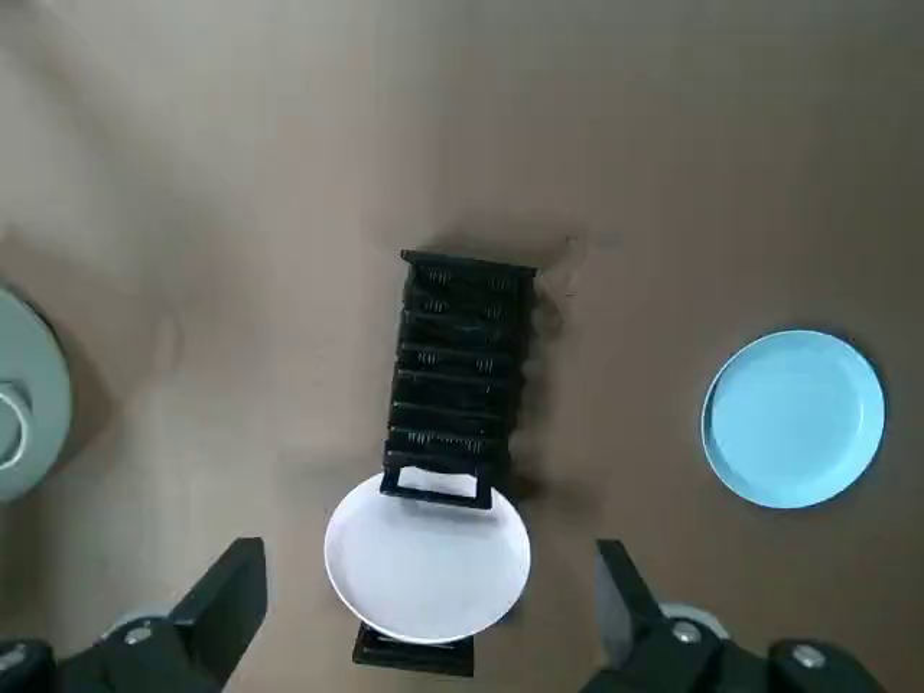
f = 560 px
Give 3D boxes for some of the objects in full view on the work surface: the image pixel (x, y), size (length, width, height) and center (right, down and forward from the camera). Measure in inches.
1. black plastic dish rack: [462, 347]; [9.2, 4.9, 2.4]; [-0.1, 1.3, 21.6] in

